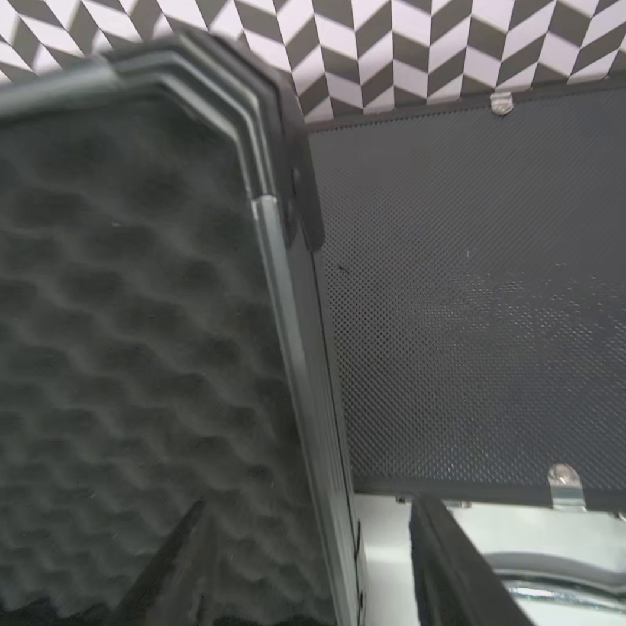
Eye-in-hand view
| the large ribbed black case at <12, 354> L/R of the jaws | left |
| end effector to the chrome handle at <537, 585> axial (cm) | 5 |
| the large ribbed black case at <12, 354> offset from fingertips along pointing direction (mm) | 29 |
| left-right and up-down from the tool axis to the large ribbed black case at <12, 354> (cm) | 7 to the left, then 2 up |
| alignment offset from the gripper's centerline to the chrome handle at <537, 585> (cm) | 13 to the right, then 12 down |
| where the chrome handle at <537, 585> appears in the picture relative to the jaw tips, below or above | below |
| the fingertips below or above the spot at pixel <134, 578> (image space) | above |
